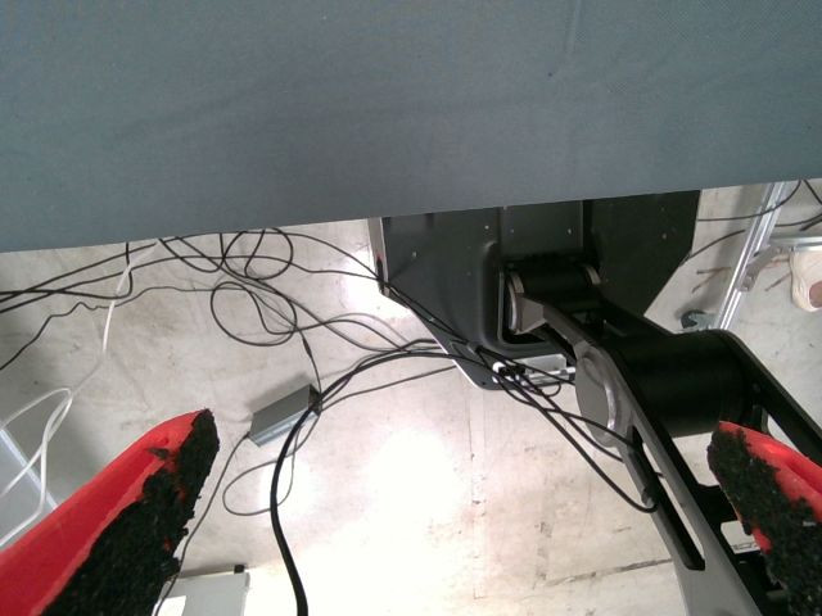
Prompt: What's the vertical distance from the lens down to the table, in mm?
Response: 264

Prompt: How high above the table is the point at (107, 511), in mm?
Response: 214

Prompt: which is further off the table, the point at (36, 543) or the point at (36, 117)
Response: point at (36, 543)

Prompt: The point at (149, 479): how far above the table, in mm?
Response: 208

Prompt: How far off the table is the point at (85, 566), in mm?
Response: 222

